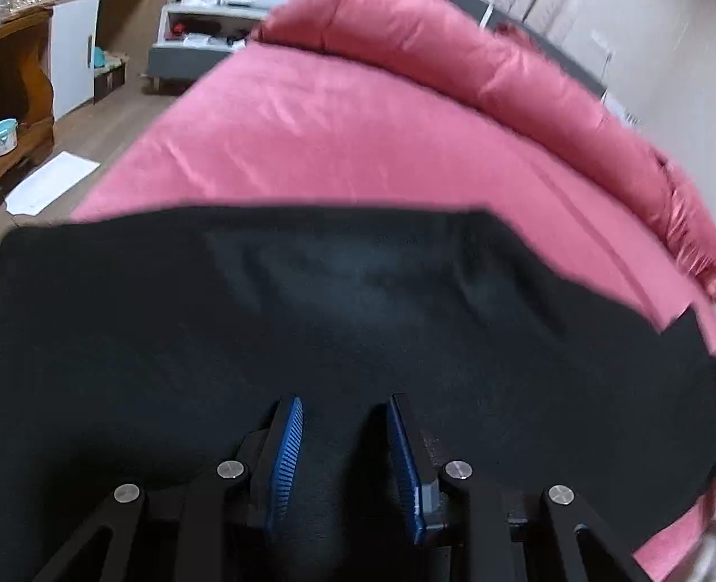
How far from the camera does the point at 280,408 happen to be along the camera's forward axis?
0.102 meters

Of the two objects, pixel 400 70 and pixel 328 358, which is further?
pixel 400 70

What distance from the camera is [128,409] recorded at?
0.320ft

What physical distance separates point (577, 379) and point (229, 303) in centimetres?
19.3

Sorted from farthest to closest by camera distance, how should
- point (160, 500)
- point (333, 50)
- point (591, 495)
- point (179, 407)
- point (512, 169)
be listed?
point (333, 50)
point (512, 169)
point (591, 495)
point (179, 407)
point (160, 500)

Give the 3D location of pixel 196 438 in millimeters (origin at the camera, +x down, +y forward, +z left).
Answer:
(49, 101, 54)

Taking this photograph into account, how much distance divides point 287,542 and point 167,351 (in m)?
0.082

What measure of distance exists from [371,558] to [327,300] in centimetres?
10.8

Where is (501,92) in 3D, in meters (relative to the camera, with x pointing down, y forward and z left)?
(-0.388, 0.556, -0.279)

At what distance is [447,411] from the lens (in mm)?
139

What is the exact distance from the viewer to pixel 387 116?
0.382 m

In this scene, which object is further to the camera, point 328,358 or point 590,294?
point 590,294

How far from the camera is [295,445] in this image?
101mm

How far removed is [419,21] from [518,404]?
64.0 cm

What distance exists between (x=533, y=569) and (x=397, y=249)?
0.528ft

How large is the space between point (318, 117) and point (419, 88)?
0.337 m

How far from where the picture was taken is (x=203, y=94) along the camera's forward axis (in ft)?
1.051

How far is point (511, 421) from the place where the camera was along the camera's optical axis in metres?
0.144

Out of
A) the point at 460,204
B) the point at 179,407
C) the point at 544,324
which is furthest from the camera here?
the point at 460,204

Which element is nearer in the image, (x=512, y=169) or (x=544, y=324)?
(x=544, y=324)

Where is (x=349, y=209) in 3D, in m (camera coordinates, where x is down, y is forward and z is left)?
(-0.045, 0.190, 0.004)

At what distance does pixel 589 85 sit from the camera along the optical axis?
59.01 inches

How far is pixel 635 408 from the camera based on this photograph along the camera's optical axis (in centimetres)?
17.2
